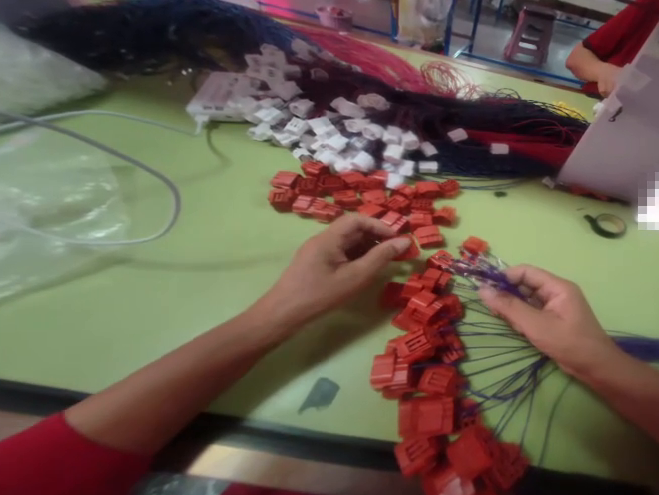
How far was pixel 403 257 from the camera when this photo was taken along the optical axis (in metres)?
0.317

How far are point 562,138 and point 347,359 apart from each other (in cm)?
46.1

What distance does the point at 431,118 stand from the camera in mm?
464

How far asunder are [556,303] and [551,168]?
33.7 cm

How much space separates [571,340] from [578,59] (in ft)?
3.060

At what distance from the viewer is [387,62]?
68.9 centimetres

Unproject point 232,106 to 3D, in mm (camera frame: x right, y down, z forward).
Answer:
(-127, -261, 533)

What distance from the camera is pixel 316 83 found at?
1.613ft

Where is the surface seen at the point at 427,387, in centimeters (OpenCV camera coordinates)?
(7.4, 14.9, 27.4)

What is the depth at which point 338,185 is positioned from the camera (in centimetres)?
44.9

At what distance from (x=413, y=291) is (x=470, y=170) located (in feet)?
0.914

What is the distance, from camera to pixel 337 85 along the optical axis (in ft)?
1.584

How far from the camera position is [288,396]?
340 millimetres

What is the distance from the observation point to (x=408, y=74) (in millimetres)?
651

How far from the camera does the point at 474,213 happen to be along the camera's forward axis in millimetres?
409

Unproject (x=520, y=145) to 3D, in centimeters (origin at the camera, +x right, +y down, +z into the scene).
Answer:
(26.7, -20.8, 41.8)
